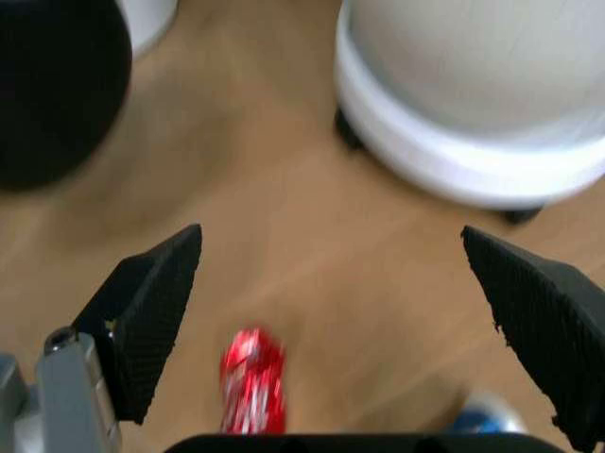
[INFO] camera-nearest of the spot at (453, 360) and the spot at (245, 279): spot at (453, 360)
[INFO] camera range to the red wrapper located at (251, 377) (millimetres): 272
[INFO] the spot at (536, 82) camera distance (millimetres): 264
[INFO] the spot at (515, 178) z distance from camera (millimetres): 312
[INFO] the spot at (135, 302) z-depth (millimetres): 77
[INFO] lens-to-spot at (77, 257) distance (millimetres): 403
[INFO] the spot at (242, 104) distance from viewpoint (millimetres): 498
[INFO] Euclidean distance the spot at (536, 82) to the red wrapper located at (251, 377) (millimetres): 322
